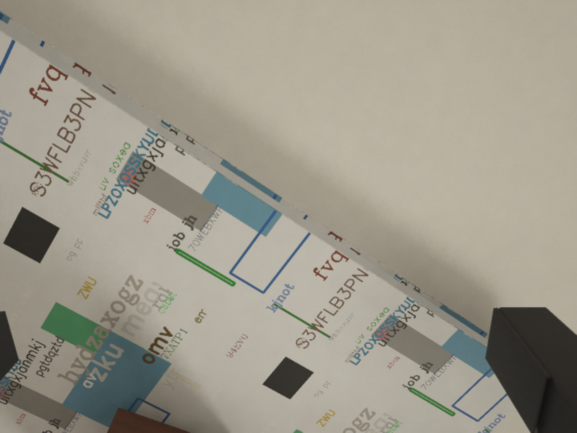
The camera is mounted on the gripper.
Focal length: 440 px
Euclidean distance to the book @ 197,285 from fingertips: 3.9 cm
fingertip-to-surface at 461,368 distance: 7.7 cm
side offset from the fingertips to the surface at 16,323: left 6.8 cm
